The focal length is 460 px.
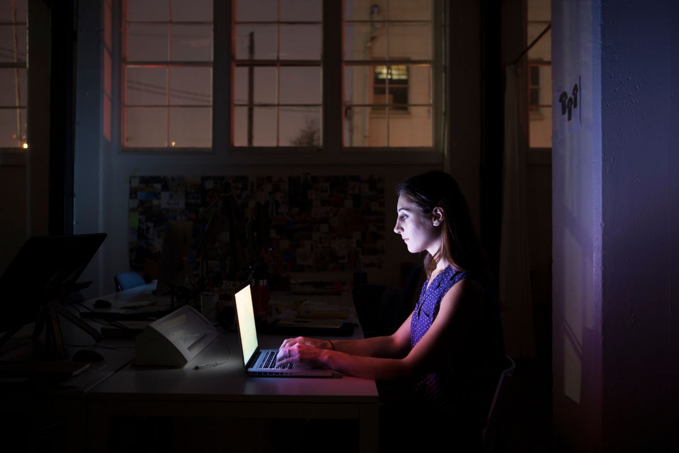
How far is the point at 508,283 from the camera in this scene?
13.4 feet

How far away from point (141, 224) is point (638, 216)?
165 inches

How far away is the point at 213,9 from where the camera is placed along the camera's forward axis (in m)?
4.71

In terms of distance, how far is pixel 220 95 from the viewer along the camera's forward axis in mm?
4695

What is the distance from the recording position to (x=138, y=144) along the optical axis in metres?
4.75

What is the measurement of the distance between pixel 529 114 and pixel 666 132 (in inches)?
109

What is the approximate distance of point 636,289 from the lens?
2055 mm

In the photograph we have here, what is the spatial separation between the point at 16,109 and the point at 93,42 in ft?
3.47

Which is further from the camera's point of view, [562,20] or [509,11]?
[509,11]

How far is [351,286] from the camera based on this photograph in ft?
14.7

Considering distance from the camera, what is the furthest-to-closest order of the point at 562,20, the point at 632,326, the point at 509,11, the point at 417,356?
the point at 509,11 → the point at 562,20 → the point at 632,326 → the point at 417,356

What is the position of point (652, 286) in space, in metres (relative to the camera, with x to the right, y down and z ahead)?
(1.40, 0.27, 2.06)

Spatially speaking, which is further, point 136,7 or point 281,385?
point 136,7

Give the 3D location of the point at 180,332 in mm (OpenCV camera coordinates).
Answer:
(-569, 379, 1649)

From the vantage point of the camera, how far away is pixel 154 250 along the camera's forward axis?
15.1 ft

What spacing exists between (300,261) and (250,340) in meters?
2.99

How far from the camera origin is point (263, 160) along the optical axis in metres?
4.63

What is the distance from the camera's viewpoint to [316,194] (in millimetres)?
4613

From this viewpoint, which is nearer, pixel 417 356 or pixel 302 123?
pixel 417 356

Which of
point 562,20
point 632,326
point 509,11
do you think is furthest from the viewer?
point 509,11

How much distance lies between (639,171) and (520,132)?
7.18 feet

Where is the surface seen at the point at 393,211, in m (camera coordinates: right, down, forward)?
(0.54, -0.15, 4.61)

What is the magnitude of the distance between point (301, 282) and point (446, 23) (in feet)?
9.64
